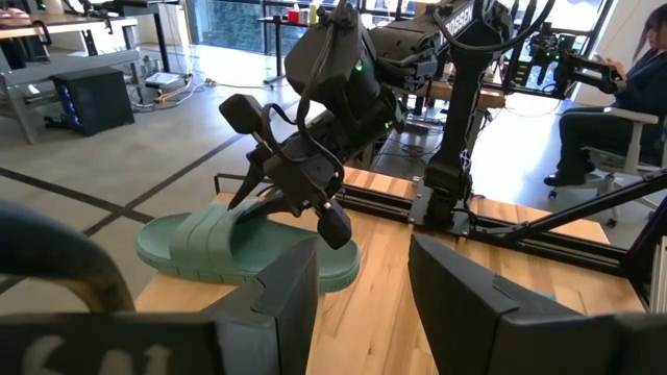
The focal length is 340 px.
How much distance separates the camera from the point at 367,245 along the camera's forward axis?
2.280ft

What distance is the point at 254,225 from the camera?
0.427 metres

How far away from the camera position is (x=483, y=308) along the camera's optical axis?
6.3cm

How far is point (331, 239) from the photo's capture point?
1.169 ft

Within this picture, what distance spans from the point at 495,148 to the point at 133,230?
292.5 cm

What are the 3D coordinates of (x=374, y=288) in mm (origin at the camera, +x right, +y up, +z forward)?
(69, -172, 595)

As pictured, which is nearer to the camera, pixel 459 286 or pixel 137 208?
pixel 459 286

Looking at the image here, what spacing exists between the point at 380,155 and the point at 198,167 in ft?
4.837

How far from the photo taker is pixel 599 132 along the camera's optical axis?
6.634 feet

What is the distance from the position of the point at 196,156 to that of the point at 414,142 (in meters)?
1.910

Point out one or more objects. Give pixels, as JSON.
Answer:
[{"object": "person", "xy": [615, 104]}]

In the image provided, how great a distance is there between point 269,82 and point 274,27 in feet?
2.977

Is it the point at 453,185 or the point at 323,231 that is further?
the point at 453,185

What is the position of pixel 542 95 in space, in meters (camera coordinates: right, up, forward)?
(1.233, 0.570, 1.995)

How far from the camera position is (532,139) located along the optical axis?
3.276m

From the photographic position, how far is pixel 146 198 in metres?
2.280

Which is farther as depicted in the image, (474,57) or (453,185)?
(453,185)

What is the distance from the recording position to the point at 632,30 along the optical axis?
3.335 meters
